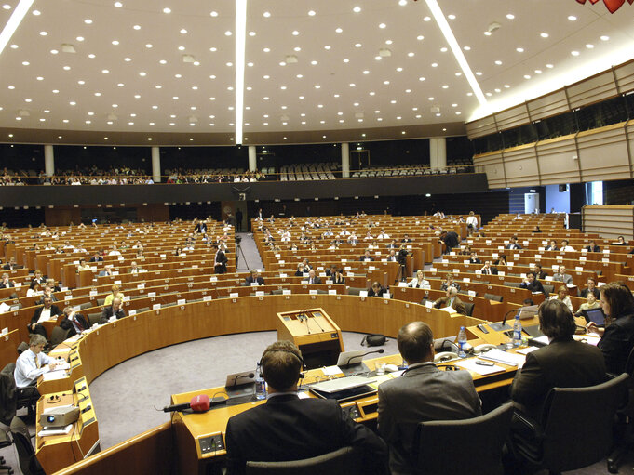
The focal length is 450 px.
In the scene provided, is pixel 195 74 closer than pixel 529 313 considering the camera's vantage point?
No

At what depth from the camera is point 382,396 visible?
2.08m

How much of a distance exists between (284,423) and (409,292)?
7404mm

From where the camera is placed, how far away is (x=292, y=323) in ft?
21.0

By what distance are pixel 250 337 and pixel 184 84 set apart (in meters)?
11.0

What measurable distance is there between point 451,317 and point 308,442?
554 centimetres

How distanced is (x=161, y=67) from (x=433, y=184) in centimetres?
1543

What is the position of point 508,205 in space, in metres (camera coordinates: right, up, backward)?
(10.72, 1.77, -25.33)

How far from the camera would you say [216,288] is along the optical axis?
9.44 m

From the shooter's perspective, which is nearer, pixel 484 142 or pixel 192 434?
pixel 192 434

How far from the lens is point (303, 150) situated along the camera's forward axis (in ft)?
97.6

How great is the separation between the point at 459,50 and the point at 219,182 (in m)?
14.8

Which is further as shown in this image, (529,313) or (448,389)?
(529,313)

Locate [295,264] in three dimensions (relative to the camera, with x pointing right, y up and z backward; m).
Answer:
(-0.59, -0.74, -12.37)

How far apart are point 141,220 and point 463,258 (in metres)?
19.9

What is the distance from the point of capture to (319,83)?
54.5 ft

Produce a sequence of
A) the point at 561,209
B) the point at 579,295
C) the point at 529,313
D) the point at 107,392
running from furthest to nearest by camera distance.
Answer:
1. the point at 561,209
2. the point at 579,295
3. the point at 107,392
4. the point at 529,313

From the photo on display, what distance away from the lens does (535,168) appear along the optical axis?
19.8m

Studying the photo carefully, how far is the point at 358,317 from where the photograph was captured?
346 inches

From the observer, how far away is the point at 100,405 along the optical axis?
18.8 feet

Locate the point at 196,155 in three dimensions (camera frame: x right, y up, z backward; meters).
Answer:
(-7.67, 5.23, -28.79)

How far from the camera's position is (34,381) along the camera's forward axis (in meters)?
5.20

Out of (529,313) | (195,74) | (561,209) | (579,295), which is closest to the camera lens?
(529,313)
